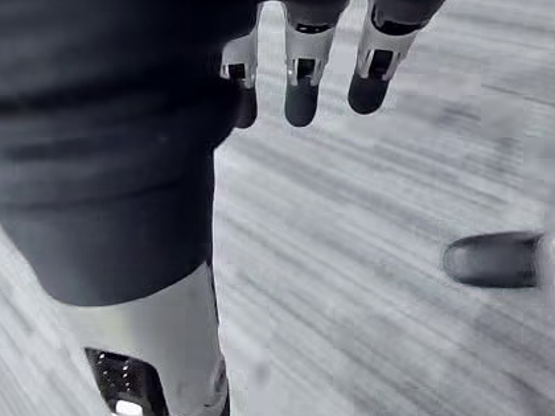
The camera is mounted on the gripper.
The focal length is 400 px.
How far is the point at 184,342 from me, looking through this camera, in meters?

approximately 0.068 m

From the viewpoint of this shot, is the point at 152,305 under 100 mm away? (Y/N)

Y

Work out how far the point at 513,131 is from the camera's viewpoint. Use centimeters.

approximately 53.6 cm

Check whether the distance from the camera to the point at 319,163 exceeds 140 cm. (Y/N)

N

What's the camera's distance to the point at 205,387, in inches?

approximately 3.0 in

